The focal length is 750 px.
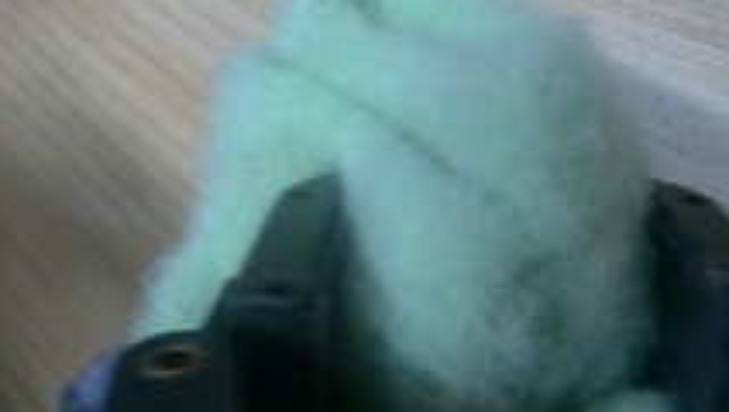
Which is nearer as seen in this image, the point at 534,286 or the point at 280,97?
the point at 534,286

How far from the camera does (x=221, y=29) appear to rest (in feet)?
0.558

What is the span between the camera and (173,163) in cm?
16.1

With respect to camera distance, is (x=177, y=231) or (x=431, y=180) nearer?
(x=431, y=180)

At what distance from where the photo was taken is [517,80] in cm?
8.3

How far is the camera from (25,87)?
194 mm

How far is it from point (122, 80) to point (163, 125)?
0.82 inches

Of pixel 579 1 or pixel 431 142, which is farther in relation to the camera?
pixel 579 1

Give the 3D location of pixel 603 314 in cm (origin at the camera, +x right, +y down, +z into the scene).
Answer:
(2.6, 1.2, 7.9)

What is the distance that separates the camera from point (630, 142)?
86 millimetres

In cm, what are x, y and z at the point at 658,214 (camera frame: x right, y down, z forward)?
(3.4, 0.1, 8.4)

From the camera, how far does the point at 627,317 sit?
81mm

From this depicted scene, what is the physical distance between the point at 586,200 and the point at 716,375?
0.022 m

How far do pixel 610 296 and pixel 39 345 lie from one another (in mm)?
123

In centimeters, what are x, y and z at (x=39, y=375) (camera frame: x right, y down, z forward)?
(-6.5, 3.4, 15.4)

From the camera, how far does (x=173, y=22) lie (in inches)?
7.03

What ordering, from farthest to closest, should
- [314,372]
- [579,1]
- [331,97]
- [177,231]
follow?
[177,231], [579,1], [331,97], [314,372]

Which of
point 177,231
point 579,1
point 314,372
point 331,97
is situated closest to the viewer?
point 314,372

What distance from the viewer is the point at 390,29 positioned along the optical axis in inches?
3.73

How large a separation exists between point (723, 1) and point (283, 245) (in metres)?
0.087

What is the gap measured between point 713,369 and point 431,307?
0.028 meters

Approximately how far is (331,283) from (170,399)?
2.2 cm

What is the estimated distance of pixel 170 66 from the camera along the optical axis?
0.567 feet
